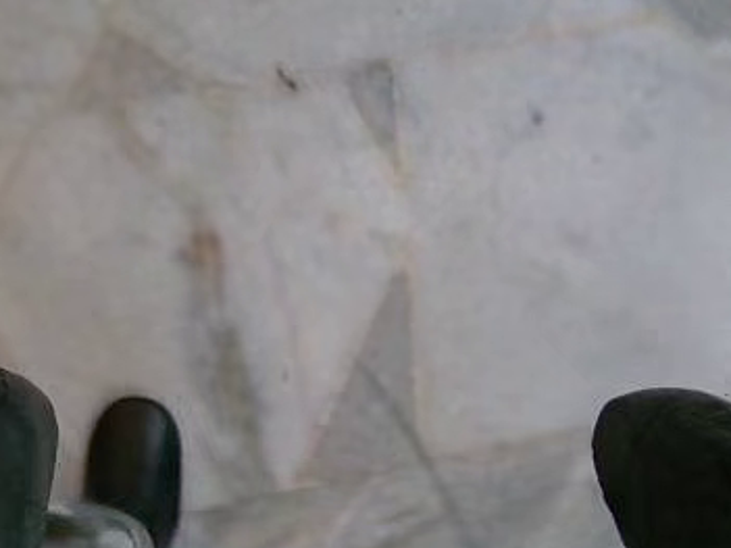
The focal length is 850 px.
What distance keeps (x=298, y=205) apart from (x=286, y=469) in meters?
0.201

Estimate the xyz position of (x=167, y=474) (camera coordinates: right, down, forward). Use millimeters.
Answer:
(-144, 146, 595)

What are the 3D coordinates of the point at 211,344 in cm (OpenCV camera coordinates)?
(-11.6, 5.3, 62.6)

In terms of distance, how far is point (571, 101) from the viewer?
70.5 centimetres

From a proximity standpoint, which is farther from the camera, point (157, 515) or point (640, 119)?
point (640, 119)

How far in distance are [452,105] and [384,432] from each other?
25.9 cm

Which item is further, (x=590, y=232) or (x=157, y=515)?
(x=590, y=232)

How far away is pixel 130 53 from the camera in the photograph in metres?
0.641

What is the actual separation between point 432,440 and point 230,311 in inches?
7.22

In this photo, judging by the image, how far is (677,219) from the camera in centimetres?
71.2

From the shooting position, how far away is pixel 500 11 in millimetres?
702

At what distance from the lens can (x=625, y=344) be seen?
0.691m

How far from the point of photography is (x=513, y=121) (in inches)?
27.26

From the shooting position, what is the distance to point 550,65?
2.312ft

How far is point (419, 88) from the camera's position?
0.681 m

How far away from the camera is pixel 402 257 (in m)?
0.662

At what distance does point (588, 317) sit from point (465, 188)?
0.140m

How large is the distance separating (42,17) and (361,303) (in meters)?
0.324

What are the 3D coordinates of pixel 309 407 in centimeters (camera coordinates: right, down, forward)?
(-4.3, 10.1, 63.5)

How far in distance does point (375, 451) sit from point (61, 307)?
10.26 inches
